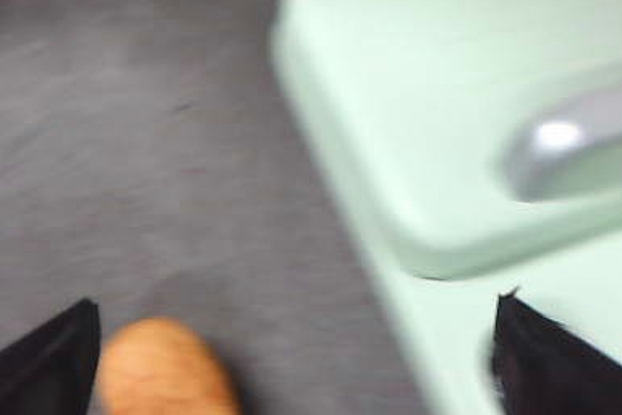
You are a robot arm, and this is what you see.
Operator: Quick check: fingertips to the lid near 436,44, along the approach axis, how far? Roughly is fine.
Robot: 9 in.
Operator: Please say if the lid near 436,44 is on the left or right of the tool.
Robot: Right.
